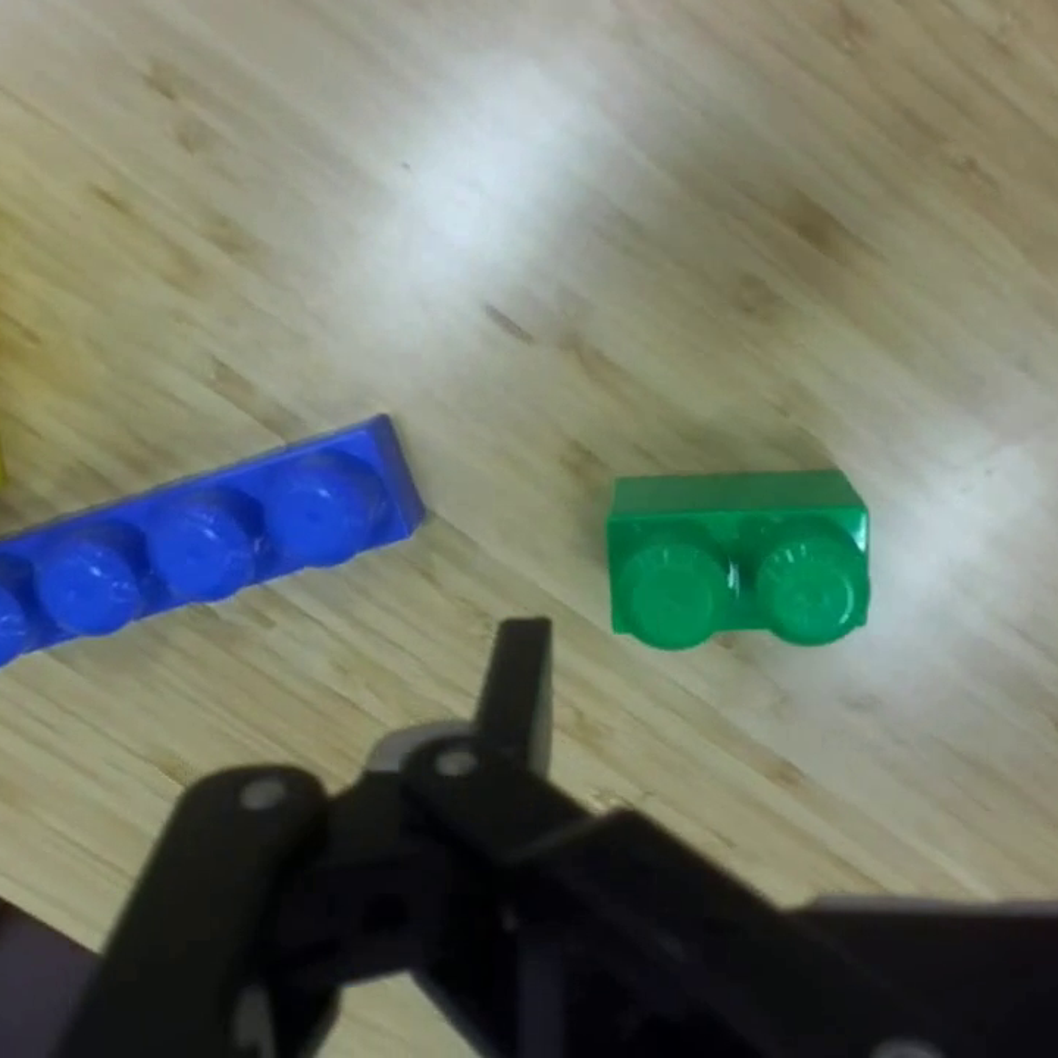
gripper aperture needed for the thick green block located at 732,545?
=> Approximately 5.8 cm.
